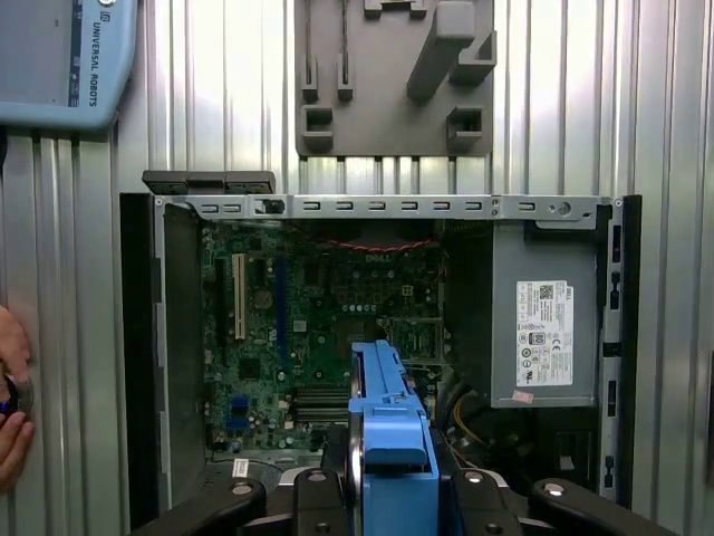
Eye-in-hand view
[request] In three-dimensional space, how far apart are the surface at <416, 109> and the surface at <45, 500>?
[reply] Roughly 582 millimetres.
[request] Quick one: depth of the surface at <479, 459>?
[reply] I'd say 469 millimetres.
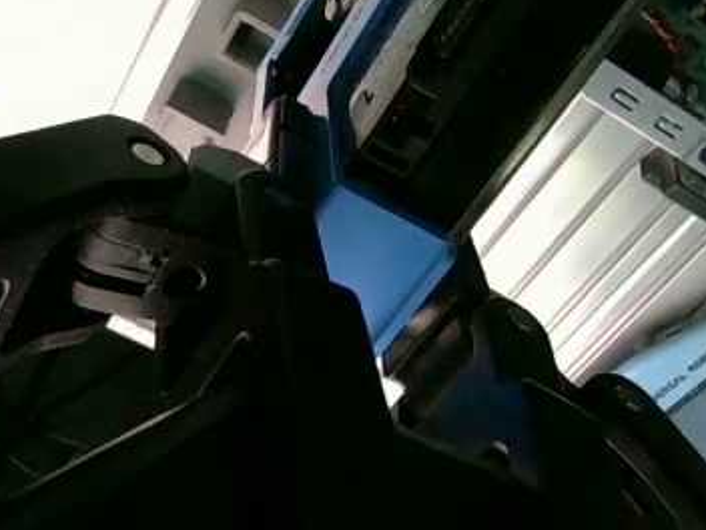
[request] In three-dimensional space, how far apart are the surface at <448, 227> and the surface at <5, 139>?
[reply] Roughly 75 millimetres.
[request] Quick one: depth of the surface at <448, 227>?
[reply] I'd say 139 millimetres.
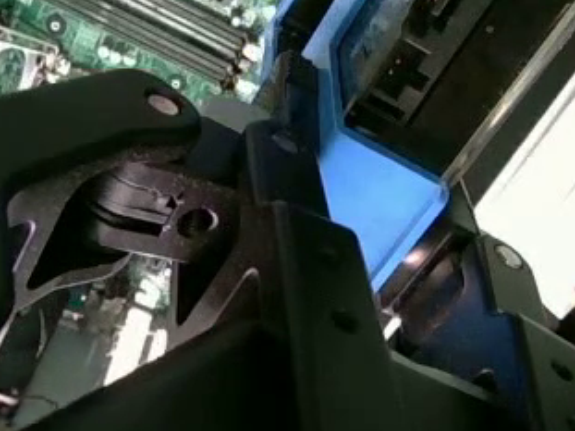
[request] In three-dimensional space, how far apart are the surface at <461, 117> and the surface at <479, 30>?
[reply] Roughly 16 millimetres.
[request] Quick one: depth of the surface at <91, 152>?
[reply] I'd say 93 millimetres.
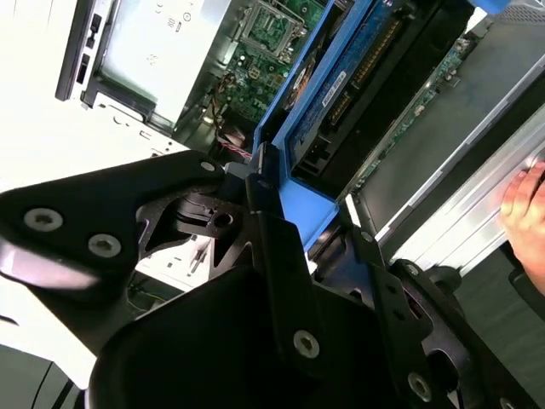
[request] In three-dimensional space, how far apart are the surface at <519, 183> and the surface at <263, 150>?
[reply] Roughly 491 millimetres.
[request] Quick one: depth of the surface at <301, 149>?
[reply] I'd say 141 millimetres.
